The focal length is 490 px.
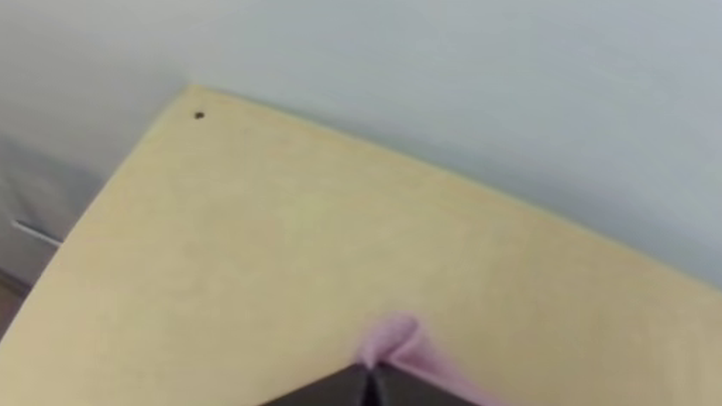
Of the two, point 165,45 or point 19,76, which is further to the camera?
point 19,76

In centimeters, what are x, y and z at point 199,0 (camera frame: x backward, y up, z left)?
(-27.9, 13.0, 10.2)

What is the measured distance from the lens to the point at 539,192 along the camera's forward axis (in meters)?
0.32

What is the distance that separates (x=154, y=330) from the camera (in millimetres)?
218

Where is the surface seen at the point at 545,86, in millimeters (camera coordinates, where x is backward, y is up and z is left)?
(-265, 70, -107)

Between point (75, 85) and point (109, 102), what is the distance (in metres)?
0.04

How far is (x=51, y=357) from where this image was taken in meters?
0.20

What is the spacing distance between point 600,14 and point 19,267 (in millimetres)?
1061

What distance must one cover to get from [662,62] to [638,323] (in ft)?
0.53

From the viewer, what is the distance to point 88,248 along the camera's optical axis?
0.782 ft

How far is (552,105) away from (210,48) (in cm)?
22.1

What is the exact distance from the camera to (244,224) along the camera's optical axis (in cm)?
26.4

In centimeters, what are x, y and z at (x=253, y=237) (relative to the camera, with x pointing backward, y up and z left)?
(-26.0, -1.8, 5.9)

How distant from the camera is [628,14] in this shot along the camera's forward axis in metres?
0.22

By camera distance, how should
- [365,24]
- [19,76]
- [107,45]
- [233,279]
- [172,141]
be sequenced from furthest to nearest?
[19,76], [107,45], [172,141], [365,24], [233,279]

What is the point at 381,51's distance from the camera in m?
0.28

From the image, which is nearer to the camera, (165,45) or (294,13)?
(294,13)

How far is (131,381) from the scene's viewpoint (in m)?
0.20

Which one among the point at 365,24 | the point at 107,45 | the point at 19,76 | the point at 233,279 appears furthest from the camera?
the point at 19,76

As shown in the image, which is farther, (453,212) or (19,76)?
(19,76)

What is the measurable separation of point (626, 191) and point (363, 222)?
182 mm

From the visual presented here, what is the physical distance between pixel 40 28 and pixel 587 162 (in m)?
0.43

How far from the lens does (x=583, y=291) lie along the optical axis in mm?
274
